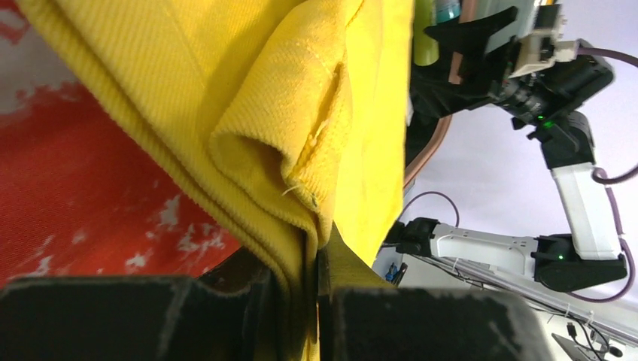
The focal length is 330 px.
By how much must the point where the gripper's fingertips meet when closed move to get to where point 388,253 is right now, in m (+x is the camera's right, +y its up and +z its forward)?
(0.222, -0.201, 0.846)

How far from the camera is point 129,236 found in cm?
19.8

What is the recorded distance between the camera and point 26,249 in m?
0.150

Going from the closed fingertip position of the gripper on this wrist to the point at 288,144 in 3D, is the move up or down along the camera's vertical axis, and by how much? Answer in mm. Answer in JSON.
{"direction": "up", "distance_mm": 28}

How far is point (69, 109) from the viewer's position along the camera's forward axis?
0.498ft

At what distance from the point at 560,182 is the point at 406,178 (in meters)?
0.231

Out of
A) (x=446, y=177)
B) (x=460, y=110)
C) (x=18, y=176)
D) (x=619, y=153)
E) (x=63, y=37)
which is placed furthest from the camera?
(x=446, y=177)

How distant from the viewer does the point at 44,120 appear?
0.144m

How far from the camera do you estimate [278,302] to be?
8.8 centimetres

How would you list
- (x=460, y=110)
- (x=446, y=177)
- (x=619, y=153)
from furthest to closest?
(x=446, y=177), (x=619, y=153), (x=460, y=110)

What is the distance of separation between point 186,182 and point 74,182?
0.114m

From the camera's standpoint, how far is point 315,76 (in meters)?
0.111

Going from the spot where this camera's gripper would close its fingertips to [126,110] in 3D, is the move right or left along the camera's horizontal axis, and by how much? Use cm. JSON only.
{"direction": "left", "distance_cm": 4.1}

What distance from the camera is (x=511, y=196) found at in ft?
2.875

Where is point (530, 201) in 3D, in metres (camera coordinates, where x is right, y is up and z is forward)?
(0.563, -0.051, 0.851)

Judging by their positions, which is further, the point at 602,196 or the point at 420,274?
the point at 420,274

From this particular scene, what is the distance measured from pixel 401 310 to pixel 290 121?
0.241ft

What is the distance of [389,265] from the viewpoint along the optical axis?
104.1 cm

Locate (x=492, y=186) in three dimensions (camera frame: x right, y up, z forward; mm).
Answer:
(482, -10, 893)

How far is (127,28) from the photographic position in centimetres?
7.5

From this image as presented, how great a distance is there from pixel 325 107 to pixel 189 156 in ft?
0.165

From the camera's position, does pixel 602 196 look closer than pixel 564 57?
No

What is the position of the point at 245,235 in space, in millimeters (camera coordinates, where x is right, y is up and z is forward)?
(-20, -15, 90)

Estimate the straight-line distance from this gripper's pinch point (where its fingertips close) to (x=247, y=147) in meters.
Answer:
0.063

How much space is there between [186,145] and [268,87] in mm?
31

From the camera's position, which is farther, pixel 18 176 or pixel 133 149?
pixel 133 149

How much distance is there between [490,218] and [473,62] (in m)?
0.593
